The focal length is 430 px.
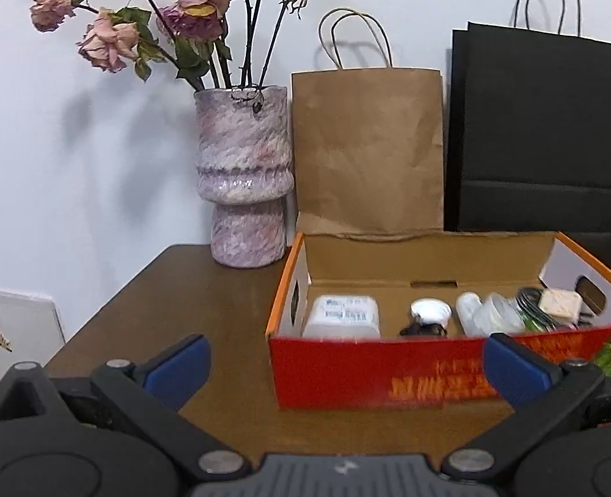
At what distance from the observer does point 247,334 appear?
436 mm

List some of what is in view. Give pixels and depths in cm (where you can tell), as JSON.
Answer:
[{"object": "clear jar", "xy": [494, 315]}, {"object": "black paper bag", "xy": [545, 135], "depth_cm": 46.8}, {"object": "cream square case", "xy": [559, 304], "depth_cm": 37.4}, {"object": "brown paper bag", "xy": [367, 147], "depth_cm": 55.7}, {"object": "white round lid", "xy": [430, 309], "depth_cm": 42.6}, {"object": "white packet", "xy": [344, 317], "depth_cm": 37.1}]

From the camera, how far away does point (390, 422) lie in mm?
306

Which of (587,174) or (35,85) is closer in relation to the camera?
(587,174)

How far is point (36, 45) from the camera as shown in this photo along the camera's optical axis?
0.631 metres

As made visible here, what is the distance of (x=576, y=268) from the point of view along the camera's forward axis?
1.383 feet

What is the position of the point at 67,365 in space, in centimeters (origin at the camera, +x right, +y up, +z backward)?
(-24.4, -11.9, -37.6)

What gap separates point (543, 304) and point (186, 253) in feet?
1.644

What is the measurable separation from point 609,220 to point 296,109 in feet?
1.542

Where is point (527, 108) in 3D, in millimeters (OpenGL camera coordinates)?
(275, 175, -463)

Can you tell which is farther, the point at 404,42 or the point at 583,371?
the point at 404,42

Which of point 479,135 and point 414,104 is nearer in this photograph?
point 479,135

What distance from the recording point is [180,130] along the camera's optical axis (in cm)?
65.5

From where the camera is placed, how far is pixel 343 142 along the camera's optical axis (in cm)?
56.5

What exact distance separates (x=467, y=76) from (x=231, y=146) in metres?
0.306

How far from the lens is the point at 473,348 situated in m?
0.286

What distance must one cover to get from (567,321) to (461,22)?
0.440 metres

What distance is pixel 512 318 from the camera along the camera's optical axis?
1.214 ft
